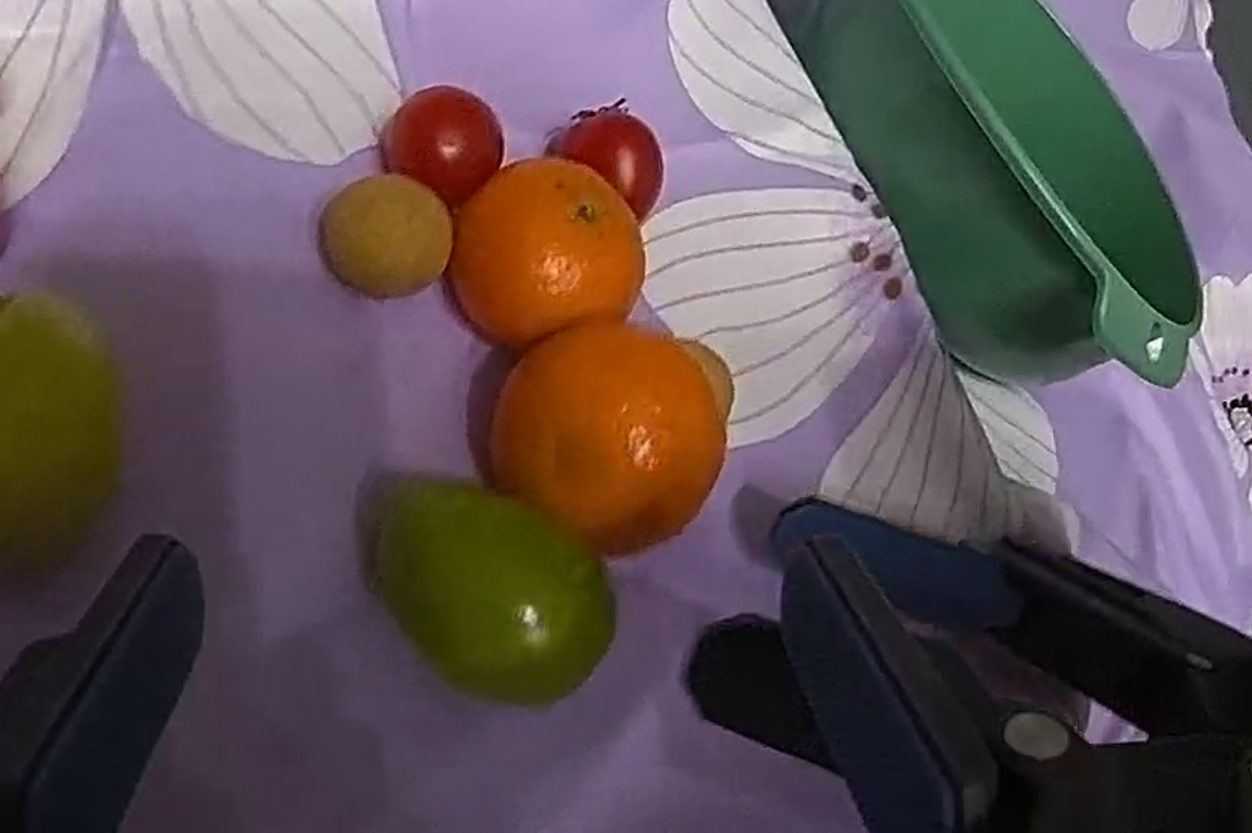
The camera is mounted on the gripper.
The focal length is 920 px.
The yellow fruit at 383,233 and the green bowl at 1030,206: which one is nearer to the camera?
The yellow fruit.
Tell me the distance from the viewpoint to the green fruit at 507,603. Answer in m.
0.141 metres.
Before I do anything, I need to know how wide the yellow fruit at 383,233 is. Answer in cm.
2.7 centimetres.
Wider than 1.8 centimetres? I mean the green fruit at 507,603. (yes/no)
Yes.
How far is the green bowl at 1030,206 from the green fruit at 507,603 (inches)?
7.3 inches.
